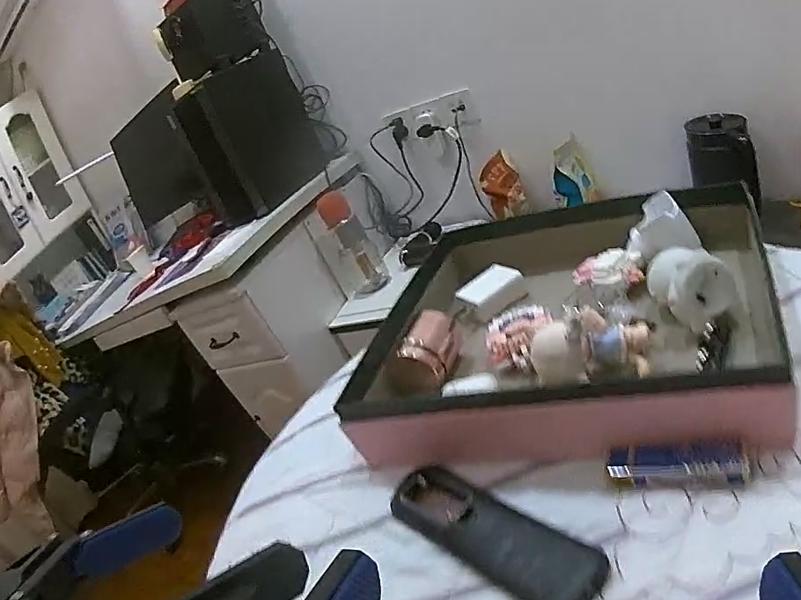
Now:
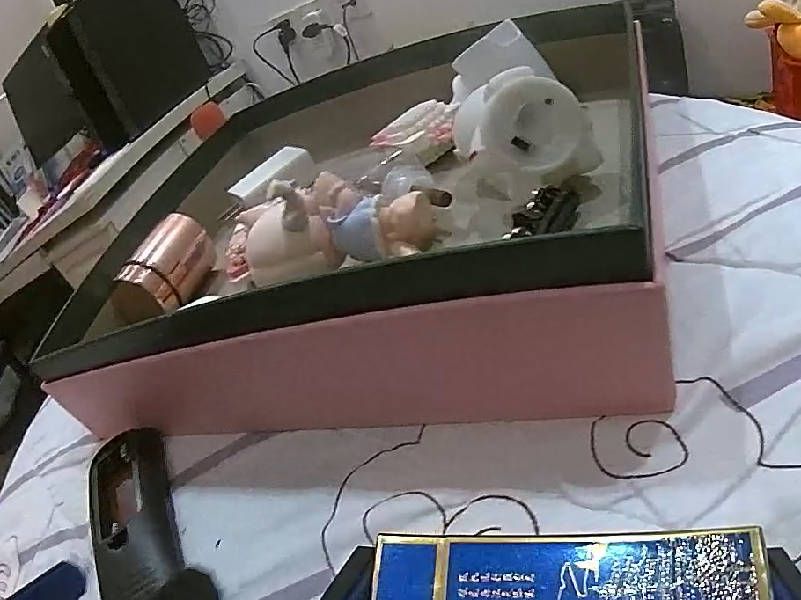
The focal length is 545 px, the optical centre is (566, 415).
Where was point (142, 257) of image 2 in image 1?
[414, 340]
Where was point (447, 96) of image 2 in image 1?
[625, 245]
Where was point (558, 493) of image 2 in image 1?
[745, 485]
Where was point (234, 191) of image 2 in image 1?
[463, 296]
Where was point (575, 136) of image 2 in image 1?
[729, 293]
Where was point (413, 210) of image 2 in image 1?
[644, 336]
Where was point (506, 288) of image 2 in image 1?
[732, 387]
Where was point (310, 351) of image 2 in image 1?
[620, 413]
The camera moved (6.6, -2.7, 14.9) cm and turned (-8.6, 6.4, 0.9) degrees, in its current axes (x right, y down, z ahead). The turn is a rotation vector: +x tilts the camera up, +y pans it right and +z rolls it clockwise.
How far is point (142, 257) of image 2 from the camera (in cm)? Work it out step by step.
In image 1: (414, 340)
Lens distortion: too large to triangulate
Depth by eye ≈ 20.5 cm
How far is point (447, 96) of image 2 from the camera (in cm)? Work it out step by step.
In image 1: (625, 245)
Lens distortion: too large to triangulate
Depth by eye ≈ 28.1 cm
